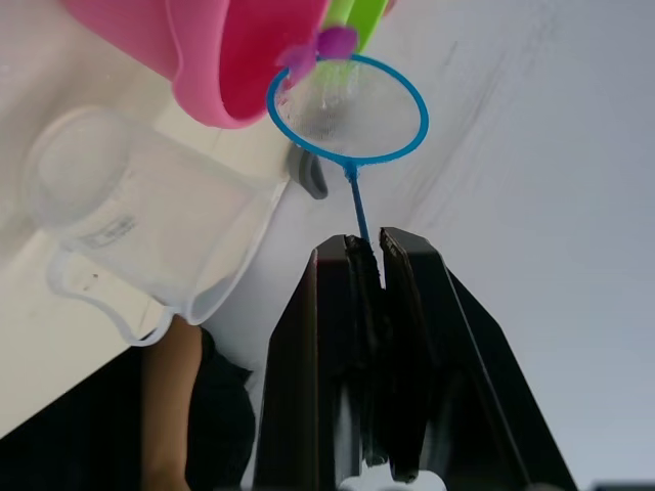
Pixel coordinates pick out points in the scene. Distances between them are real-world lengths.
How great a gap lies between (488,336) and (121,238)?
242 mm

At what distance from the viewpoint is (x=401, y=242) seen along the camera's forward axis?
0.252 ft

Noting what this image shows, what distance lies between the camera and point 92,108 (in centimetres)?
25.3

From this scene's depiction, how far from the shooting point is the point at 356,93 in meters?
0.206

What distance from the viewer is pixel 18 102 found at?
0.684 feet

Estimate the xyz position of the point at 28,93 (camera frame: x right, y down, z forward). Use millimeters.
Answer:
(-158, -79, 210)

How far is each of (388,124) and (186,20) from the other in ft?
0.340

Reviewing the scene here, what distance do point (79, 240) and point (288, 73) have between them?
169 mm

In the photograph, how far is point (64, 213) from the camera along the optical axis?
25.4 centimetres

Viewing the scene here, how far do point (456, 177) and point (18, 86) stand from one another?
702mm

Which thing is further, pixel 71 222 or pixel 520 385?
pixel 71 222

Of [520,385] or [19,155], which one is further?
[19,155]

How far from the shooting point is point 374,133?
0.200 metres

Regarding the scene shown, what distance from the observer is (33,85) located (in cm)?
20.9

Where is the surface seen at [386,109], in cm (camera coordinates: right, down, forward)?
(3.0, -6.8, 20.5)

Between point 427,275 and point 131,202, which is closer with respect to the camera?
point 427,275

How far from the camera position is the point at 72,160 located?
24.9 cm
